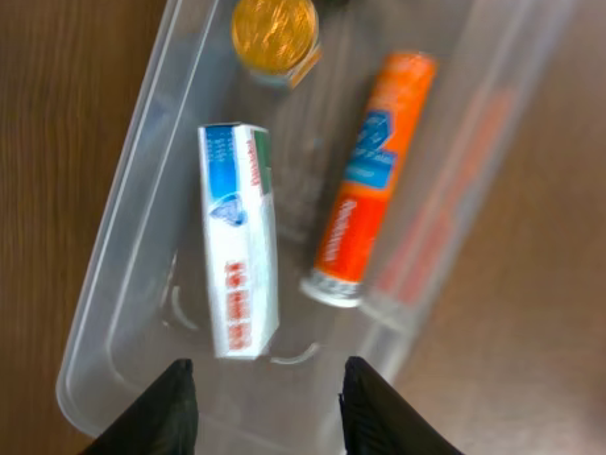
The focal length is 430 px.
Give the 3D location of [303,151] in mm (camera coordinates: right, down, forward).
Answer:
(0, -46, 259)

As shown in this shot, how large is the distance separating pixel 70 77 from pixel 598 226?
0.33 meters

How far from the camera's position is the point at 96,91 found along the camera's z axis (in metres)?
0.26

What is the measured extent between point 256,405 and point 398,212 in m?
0.16

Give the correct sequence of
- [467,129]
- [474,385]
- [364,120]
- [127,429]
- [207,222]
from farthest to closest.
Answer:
1. [474,385]
2. [467,129]
3. [364,120]
4. [207,222]
5. [127,429]

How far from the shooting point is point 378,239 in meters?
0.27

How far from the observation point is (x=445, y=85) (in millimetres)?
249

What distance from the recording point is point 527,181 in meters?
0.26

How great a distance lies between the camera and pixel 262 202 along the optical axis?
0.722 ft

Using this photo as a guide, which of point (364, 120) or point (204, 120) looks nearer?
point (364, 120)

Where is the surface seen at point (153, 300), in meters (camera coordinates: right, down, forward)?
(-0.099, 0.048, 0.276)

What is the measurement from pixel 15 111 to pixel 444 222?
28.2 centimetres

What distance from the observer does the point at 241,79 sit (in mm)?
254

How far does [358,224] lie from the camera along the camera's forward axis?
0.23m

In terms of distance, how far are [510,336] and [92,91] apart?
303 mm

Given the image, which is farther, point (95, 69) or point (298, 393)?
point (298, 393)

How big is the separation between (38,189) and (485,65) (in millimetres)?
288

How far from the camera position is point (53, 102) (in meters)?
0.26

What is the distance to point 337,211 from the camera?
9.38 inches

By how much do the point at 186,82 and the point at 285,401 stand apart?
8.57 inches

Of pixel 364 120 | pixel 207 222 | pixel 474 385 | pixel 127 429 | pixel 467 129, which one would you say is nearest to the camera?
pixel 127 429

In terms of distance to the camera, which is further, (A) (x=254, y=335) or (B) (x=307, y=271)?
(B) (x=307, y=271)

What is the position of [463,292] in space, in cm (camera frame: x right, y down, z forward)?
(9.8, 4.0, 27.0)
